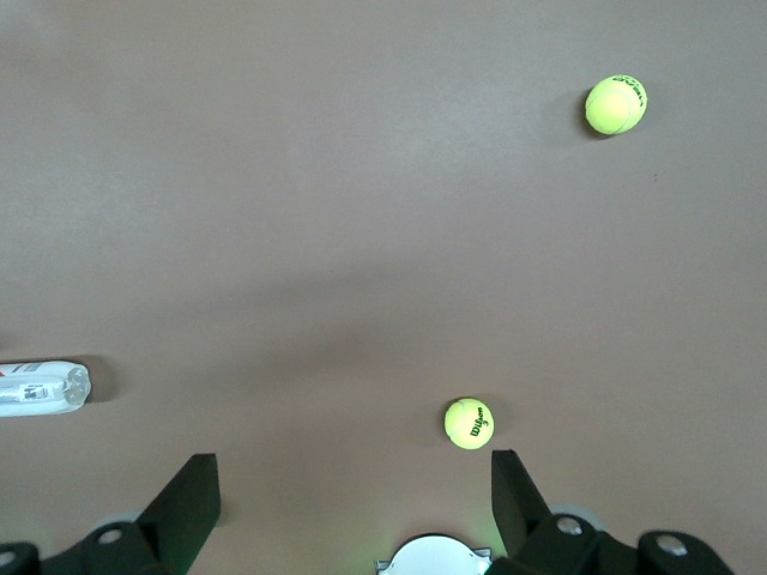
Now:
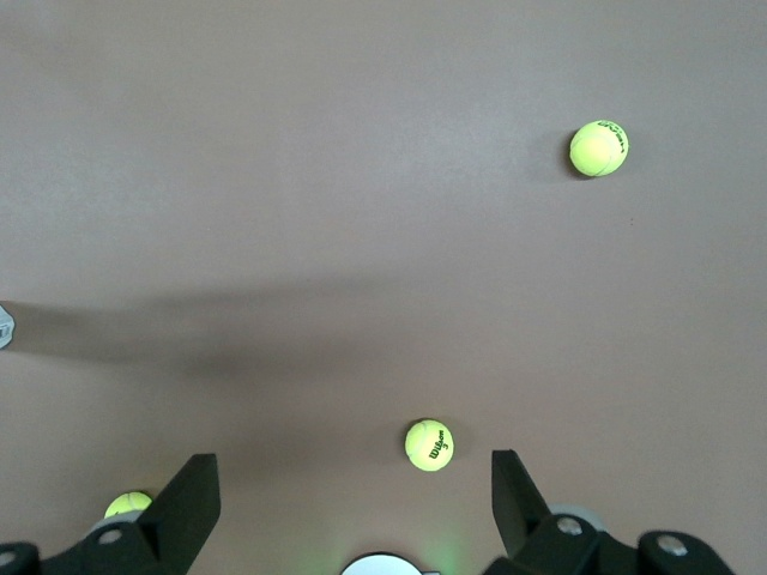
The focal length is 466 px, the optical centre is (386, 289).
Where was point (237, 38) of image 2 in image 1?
[236, 34]
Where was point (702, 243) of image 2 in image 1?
[732, 192]
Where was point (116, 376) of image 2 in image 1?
[153, 384]
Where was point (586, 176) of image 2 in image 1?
[605, 135]
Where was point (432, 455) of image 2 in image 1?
[473, 433]
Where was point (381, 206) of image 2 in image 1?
[398, 188]
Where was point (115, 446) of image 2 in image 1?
[160, 452]
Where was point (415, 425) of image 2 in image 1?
[453, 405]
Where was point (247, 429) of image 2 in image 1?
[286, 424]
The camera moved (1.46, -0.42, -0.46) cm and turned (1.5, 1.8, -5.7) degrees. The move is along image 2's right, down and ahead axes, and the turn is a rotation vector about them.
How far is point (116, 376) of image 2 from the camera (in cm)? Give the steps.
In image 1: (153, 384)
Lens distortion: small
Corrected for the turn = (153, 384) rotated by (-1.5, -1.8, 5.7) degrees = (124, 374)
Parallax in x = 124 - 116 = 8 px, too small to triangulate
Depth ≈ 68.6 cm
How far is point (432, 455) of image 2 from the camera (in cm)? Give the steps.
In image 1: (473, 433)
Lens distortion: small
Corrected for the turn = (473, 433) rotated by (-1.5, -1.8, 5.7) degrees = (443, 453)
Parallax in x = 443 - 432 = 11 px
Pixels from centre = 443 - 386 = 57 px
Depth = (focal length * move right - pixels from centre * move ahead) / parallax = (466 * 1.46 - 57 * (-0.46)) / 11 = (680.36 - (-26.22)) / 11 = 706.58 / 11 = 64.2 cm
